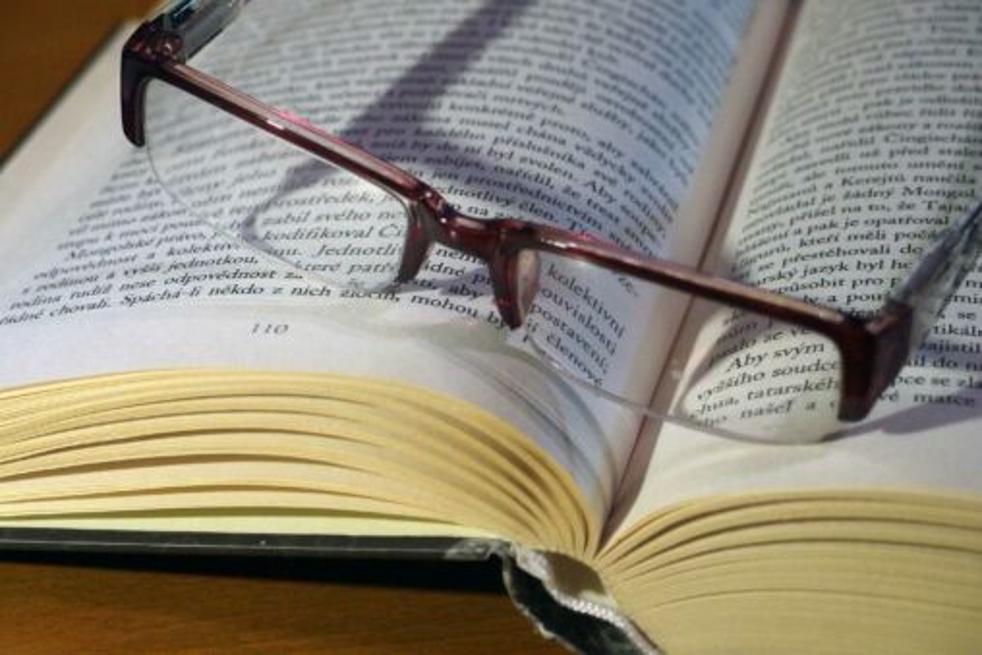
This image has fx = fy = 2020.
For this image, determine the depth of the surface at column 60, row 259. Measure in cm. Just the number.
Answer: 33.9
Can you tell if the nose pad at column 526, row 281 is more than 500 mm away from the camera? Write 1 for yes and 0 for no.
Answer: 0
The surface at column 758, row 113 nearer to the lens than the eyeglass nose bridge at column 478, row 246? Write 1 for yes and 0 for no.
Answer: 0
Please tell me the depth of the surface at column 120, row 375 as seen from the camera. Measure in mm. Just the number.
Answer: 301
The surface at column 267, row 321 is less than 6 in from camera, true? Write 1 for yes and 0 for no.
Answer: 0
